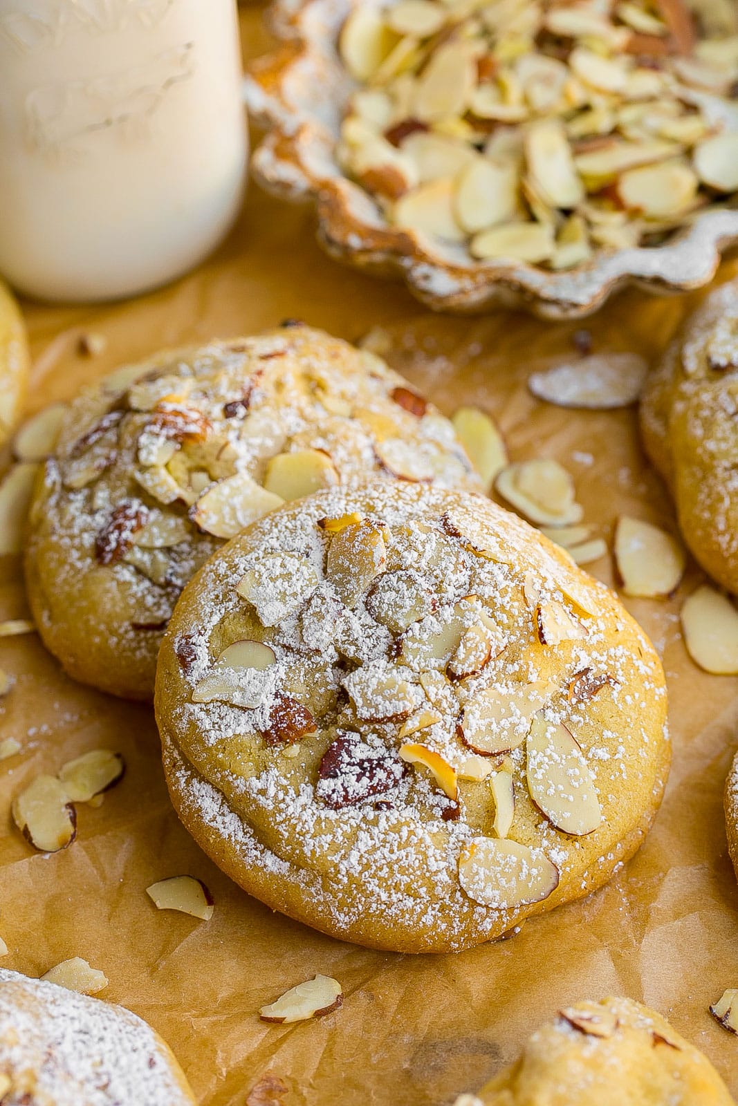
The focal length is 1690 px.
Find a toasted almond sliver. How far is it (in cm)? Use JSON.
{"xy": [592, 381], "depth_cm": 33.3}
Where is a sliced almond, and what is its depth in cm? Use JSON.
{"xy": [561, 779], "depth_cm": 25.1}
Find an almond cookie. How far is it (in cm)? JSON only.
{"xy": [407, 716], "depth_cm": 24.8}
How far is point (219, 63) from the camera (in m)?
0.311
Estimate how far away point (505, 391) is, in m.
0.335
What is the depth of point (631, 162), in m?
0.326
